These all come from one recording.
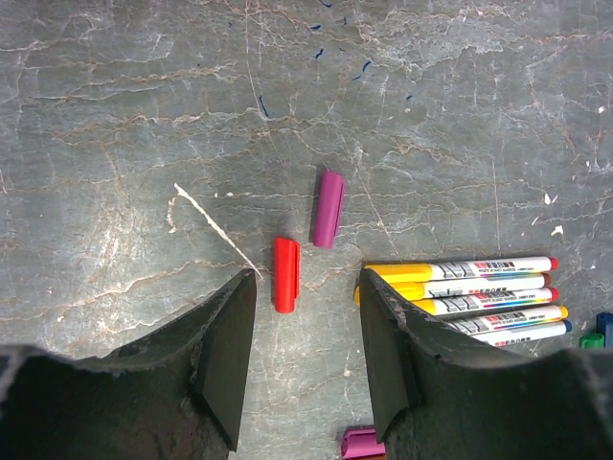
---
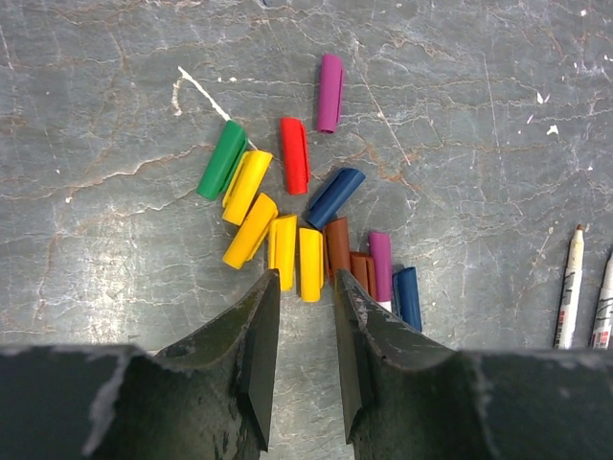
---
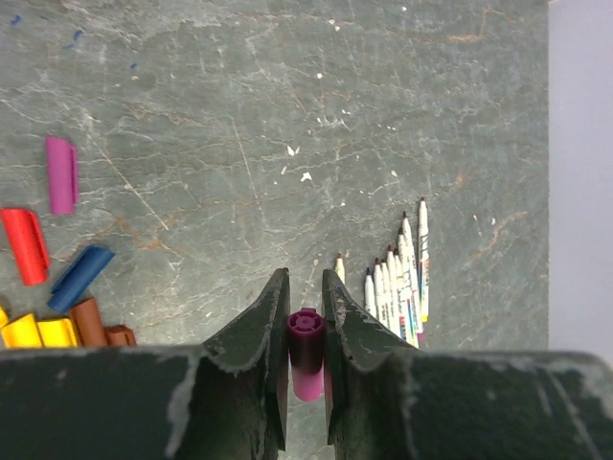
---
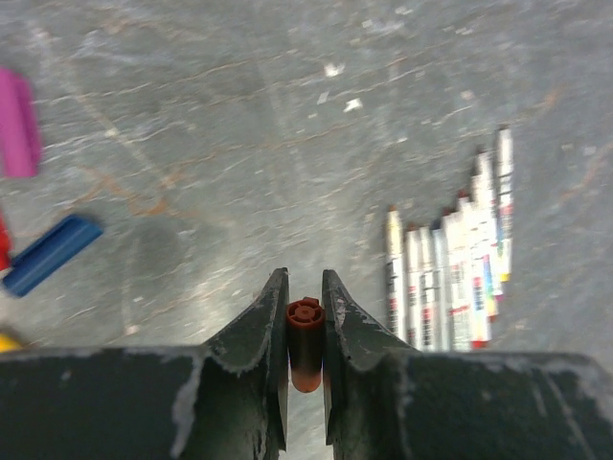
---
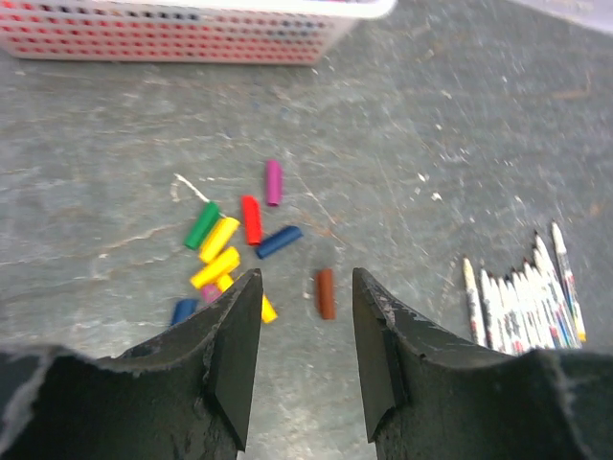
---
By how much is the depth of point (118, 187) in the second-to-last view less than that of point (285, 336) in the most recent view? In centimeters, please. 12.4 centimetres
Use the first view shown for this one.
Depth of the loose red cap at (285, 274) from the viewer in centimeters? 20.0 centimetres
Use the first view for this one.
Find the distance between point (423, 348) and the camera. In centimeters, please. 7.4 centimetres
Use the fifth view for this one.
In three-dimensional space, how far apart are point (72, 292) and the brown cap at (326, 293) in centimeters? 18.8 centimetres
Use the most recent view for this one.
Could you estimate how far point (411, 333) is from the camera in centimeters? 8.5 centimetres
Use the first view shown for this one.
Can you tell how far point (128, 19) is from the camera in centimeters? 17.6 centimetres
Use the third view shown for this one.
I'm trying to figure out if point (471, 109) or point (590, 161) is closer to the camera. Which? point (471, 109)
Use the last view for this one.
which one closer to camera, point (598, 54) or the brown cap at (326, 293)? the brown cap at (326, 293)
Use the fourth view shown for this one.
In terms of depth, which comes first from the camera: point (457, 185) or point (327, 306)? point (327, 306)
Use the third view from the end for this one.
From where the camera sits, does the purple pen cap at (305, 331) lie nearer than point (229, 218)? yes
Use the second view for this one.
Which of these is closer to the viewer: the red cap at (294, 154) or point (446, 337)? the red cap at (294, 154)
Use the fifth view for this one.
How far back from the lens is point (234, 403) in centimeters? 9.2 centimetres
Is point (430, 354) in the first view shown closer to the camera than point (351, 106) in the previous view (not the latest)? yes
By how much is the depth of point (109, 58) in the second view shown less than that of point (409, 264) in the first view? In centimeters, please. 4.8 centimetres
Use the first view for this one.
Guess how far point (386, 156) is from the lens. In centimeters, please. 22.0 centimetres
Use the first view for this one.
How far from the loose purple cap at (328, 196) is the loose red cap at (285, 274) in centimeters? 4.7 centimetres
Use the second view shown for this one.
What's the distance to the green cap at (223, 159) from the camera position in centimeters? 19.3 centimetres
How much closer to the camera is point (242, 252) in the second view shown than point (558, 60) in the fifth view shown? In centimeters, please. 34.4 centimetres
